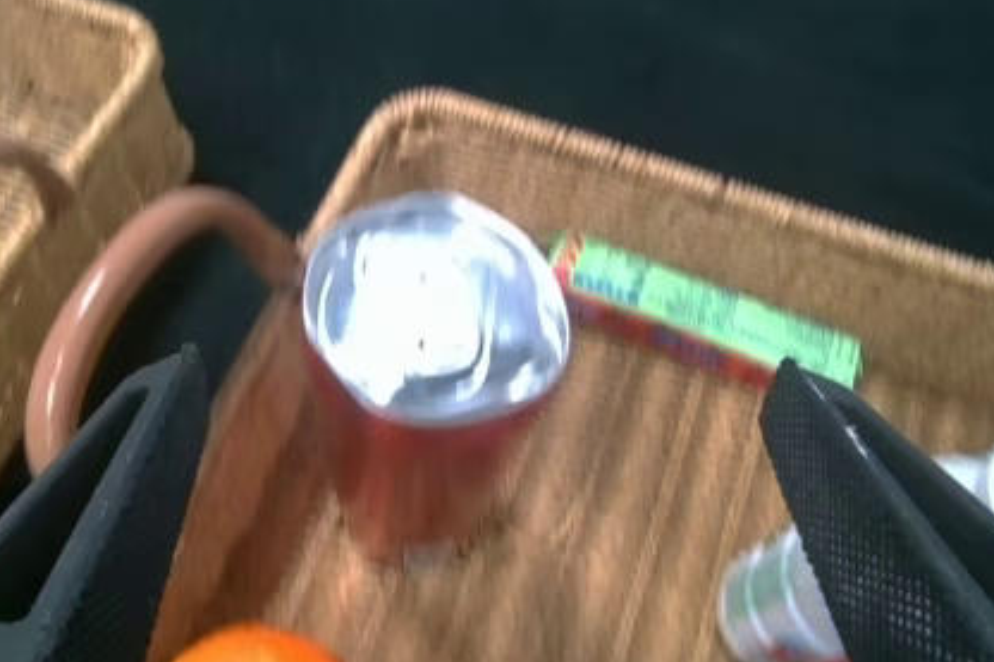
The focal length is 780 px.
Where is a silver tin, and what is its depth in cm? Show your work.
Location: (436, 304)
Endpoints: (316, 350), (549, 272)
Span in pixels = √((549 - 316)² + (350 - 272)²) = 246 px
Physical span ≈ 5.2 cm
Distance from the camera = focal length · physical span / span in pixels = 780 · 5.2 / 246 = 16.5 cm
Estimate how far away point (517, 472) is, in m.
0.308
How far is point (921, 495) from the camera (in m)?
0.094
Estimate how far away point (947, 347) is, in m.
0.306
